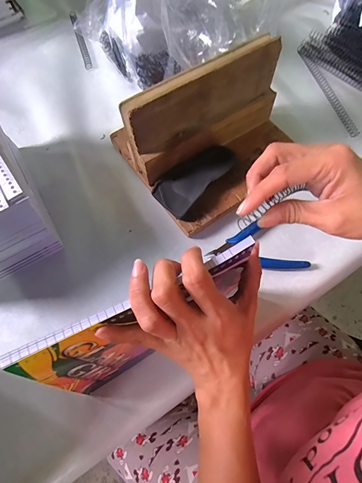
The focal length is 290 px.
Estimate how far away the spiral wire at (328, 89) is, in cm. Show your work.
Opposite edges: (300, 46), (356, 136)
True size ≈ 17.3 cm
Size in the image = √((356 - 300)² + (136 - 46)²) = 106 px
Depth = focal length · true size / size in the image = 290 · 17.3 / 106 = 47.3 cm
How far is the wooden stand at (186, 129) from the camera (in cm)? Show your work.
Opposite edges: (110, 138), (280, 52)
True size ≈ 24.4 cm
Size in the image = √((280 - 110)² + (138 - 52)²) = 191 px
Depth = focal length · true size / size in the image = 290 · 24.4 / 191 = 37.0 cm
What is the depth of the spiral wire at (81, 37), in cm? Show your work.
Opposite edges: (72, 12), (90, 70)
True size ≈ 11.1 cm
Size in the image = √((90 - 72)² + (70 - 12)²) = 61 px
Depth = focal length · true size / size in the image = 290 · 11.1 / 61 = 52.8 cm
